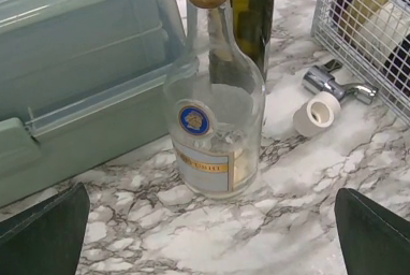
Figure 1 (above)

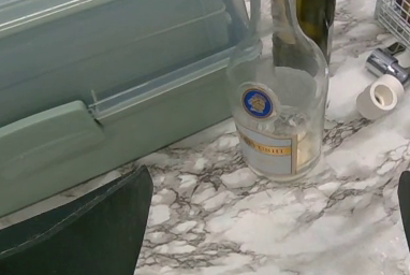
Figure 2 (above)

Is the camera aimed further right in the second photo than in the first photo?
No.
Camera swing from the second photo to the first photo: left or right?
Right.
